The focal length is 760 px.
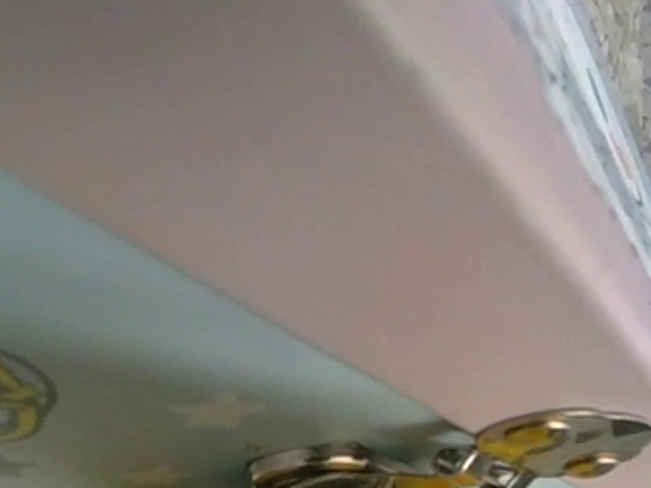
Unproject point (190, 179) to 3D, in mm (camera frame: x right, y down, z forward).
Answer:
(-8, -4, 44)

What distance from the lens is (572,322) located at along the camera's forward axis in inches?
2.41

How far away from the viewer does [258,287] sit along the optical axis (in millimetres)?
54

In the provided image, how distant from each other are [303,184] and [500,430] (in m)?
0.042

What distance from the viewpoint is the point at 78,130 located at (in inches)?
1.59

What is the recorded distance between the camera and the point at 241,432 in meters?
0.073

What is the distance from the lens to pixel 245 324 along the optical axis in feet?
0.189

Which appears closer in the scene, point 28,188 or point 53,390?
point 28,188

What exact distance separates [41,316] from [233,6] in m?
0.030

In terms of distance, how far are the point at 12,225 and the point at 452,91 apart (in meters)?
0.028

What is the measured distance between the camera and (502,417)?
74 millimetres

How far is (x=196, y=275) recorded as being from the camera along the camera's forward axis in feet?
0.171

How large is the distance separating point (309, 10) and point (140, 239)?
19mm

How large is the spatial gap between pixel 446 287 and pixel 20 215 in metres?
0.030

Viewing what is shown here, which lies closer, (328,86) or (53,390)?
(328,86)

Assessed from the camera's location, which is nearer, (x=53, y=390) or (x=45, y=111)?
(x=45, y=111)

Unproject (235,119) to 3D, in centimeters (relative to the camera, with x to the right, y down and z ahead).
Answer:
(-0.5, -0.7, 4.1)

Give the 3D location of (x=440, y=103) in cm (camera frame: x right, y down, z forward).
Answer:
(0.6, -0.8, 4.3)

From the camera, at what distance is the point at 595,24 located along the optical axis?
487 millimetres

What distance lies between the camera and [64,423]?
0.233 feet
